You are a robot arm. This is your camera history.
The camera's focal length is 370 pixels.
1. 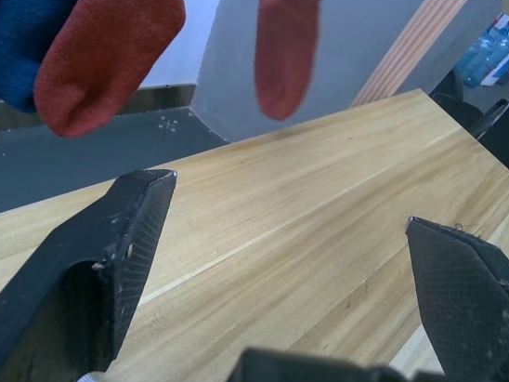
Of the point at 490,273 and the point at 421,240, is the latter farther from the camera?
Yes
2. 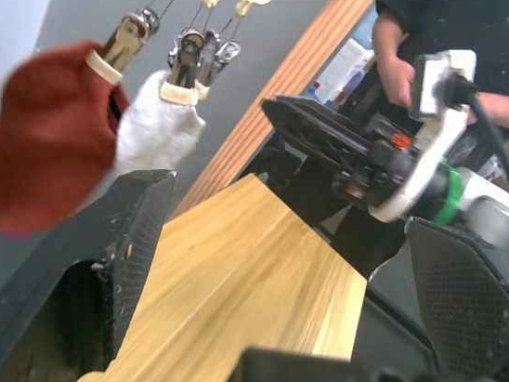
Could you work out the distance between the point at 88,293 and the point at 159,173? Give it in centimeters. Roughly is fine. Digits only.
4
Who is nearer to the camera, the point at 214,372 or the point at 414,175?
point at 414,175
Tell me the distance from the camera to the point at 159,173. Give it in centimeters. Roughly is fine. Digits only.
9
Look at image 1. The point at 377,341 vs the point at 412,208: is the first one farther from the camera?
No
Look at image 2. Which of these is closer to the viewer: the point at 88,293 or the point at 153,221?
point at 88,293
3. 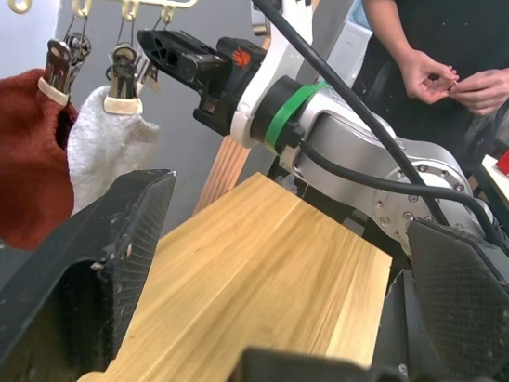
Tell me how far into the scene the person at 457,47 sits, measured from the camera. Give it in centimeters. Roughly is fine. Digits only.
79
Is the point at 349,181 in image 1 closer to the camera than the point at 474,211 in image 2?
No
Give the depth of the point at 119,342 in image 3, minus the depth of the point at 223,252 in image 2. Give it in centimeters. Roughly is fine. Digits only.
-39
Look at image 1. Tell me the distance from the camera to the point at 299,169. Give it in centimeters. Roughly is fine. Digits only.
38
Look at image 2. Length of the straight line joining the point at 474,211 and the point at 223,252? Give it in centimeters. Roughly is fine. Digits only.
31
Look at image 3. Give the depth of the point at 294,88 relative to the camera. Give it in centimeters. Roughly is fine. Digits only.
21
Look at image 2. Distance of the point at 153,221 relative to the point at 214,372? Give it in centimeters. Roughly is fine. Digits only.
29
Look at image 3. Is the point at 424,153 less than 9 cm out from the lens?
No
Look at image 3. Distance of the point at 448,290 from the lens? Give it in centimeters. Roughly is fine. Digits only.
8
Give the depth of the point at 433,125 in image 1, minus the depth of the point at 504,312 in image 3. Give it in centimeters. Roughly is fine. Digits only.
43
